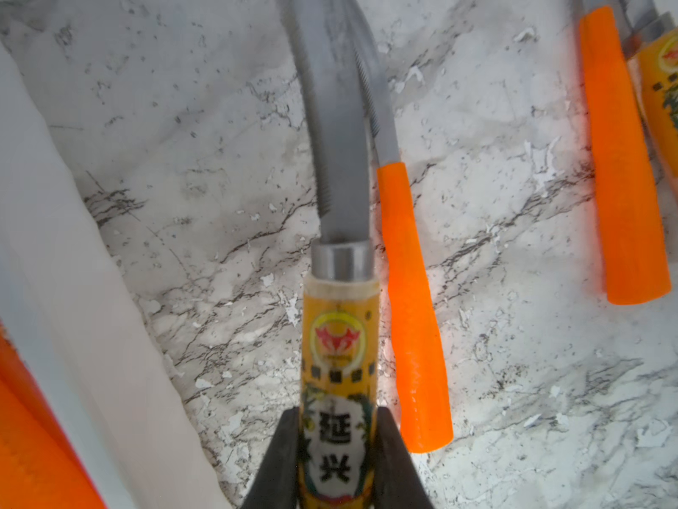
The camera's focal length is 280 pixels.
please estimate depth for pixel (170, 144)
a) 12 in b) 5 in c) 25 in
b
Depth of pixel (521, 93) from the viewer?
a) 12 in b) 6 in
b
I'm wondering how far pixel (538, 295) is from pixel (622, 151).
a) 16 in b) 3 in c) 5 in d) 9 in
b
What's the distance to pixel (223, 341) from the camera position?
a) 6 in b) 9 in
a
